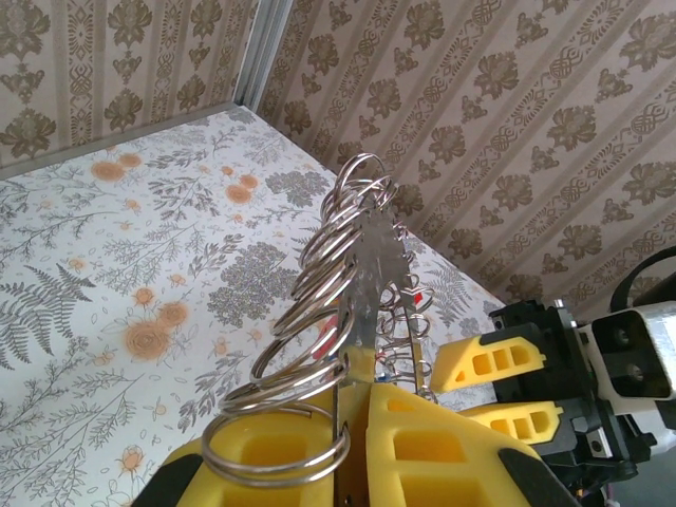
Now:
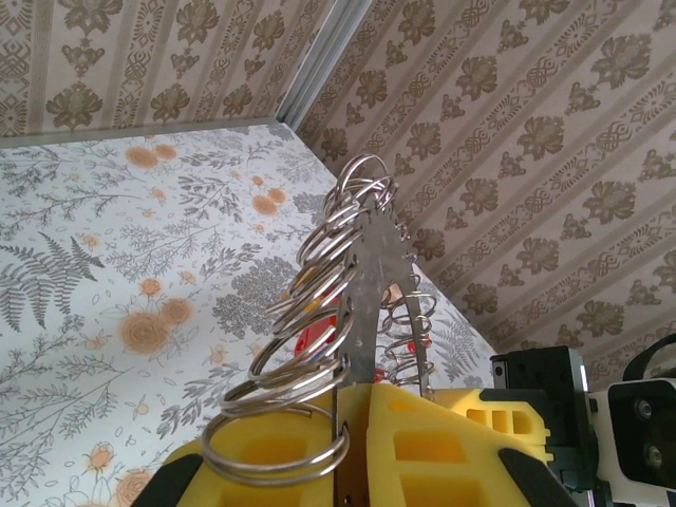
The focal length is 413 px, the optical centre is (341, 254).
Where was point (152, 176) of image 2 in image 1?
[122, 188]
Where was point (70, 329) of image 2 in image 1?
[76, 350]
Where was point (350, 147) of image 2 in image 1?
[312, 118]
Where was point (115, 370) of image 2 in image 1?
[127, 379]
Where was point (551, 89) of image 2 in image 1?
[498, 24]
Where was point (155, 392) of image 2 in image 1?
[169, 392]
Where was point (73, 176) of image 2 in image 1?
[44, 204]
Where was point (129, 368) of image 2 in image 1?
[140, 375]
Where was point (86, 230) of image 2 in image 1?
[69, 255]
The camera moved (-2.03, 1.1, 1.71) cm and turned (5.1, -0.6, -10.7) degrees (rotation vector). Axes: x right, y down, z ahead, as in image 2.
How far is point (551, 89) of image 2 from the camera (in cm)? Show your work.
Same point in image 1: (498, 24)
Lens distortion: small
Corrected for the turn = (498, 24) rotated by (-5.1, 0.6, 10.7) degrees = (532, 101)
Shift in x = 532 - 551 = -19 px
Pixels from centre = 532 - 341 = 191 px
Depth = (focal length * move right - pixels from centre * move ahead) / shift = (413 * (-2.03) - 191 * 1.71) / (-19) = (-838.39 - 326.61) / (-19) = -1165 / (-19) = 61.3 cm
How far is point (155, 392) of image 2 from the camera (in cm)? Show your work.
Same point in image 1: (169, 392)
Lens distortion: small
Corrected for the turn = (169, 392) rotated by (-5.1, 0.6, 10.7) degrees = (142, 398)
Shift in x = 142 - 155 = -13 px
Pixels from centre = 142 - 341 = -199 px
Depth = (focal length * move right - pixels from centre * move ahead) / shift = (413 * (-2.03) - (-199) * 1.71) / (-13) = (-838.39 - (-340.29)) / (-13) = -498.1 / (-13) = 38.3 cm
